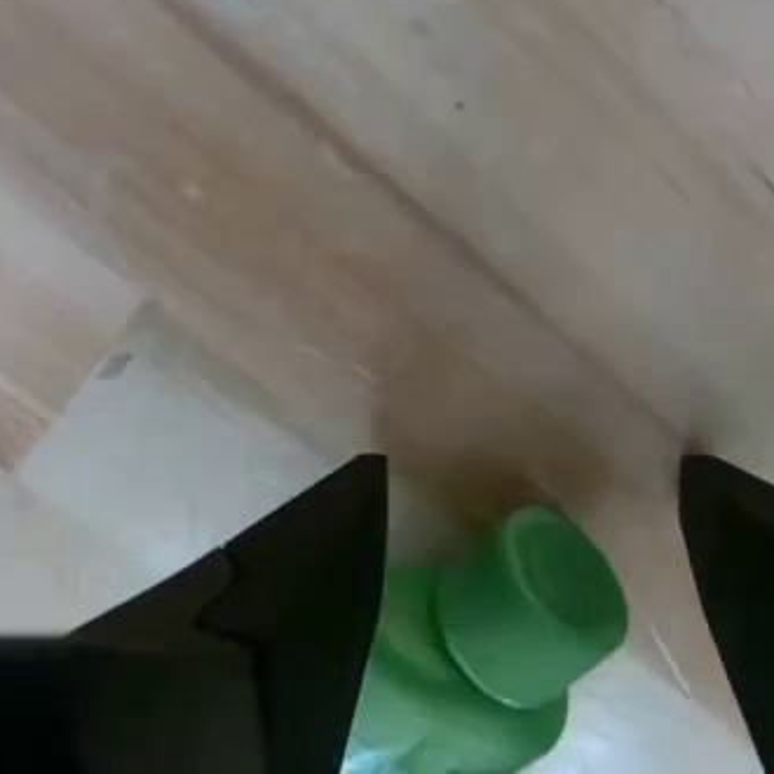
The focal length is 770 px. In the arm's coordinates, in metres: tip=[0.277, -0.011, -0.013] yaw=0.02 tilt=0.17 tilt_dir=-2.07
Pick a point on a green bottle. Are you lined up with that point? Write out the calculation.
Green bottle: pixel (503, 622)
Spot straight below the gripper: (540, 485)
Offset right in the image ≈ -0.004 m
Offset up in the image ≈ -0.009 m
Image right, in the arm's axes = (cos(yaw), sin(yaw)) = (cos(0.02), sin(0.02)) = (1.000, 0.020)
Image up, in the arm's axes = (-sin(yaw), cos(yaw)) = (-0.020, 1.000)
Move = offset right × image right + offset up × image up = -0.004 × (1.000, 0.020) + (-0.009) × (-0.020, 1.000) = (-0.004, -0.009) m
Target = tip + move = (0.277, -0.011) + (-0.004, -0.009) = (0.273, -0.020) m
Length of the move = √((-0.004)² + (-0.009)²) = 0.010 m
Lined up (within 0.02 m)? 0.010 < 0.02, so yes
